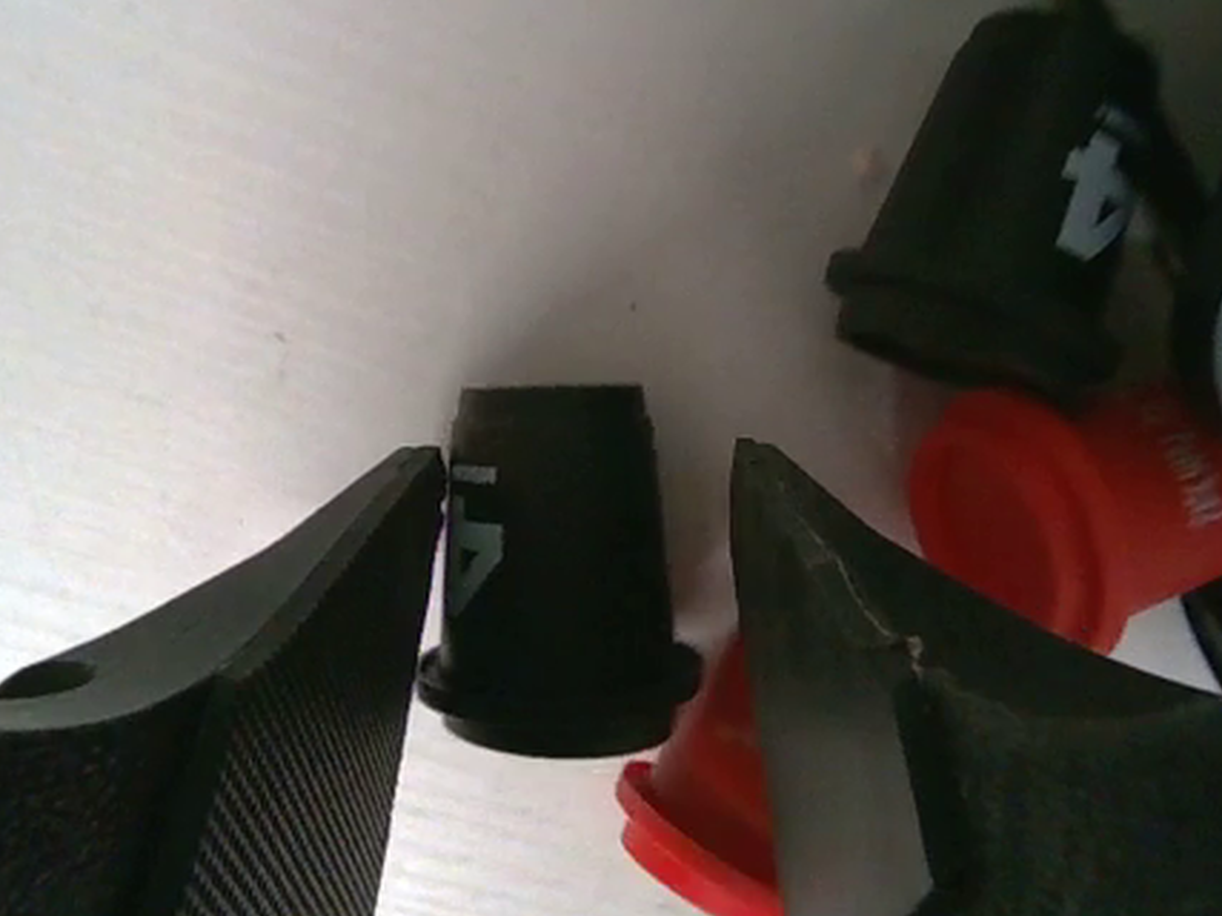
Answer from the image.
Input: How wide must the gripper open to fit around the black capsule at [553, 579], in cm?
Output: Approximately 2.7 cm
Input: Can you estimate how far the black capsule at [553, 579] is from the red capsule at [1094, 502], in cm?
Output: Approximately 6.3 cm
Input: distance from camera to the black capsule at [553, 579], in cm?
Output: Approximately 13.2 cm
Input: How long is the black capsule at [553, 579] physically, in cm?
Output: Approximately 4.3 cm
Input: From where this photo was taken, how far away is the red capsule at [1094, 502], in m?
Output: Approximately 0.129 m
